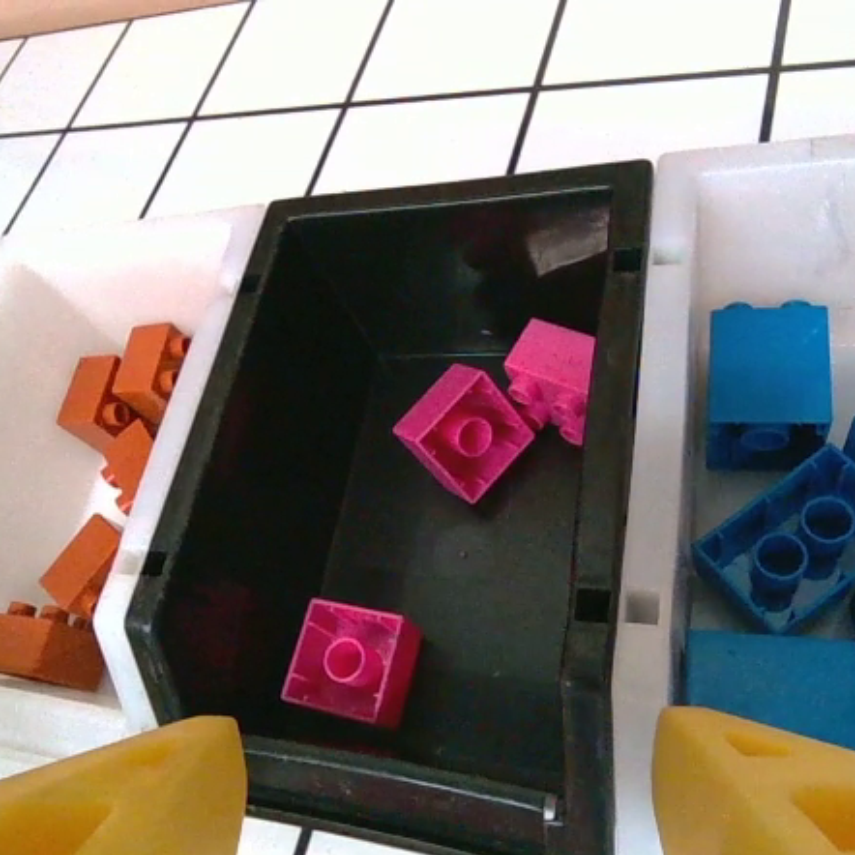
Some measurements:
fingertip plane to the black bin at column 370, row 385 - 0.207 meters
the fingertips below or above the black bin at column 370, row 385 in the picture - below
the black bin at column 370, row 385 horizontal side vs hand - left
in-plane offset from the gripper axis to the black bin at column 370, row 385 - left: 0.024 meters and down: 0.028 meters
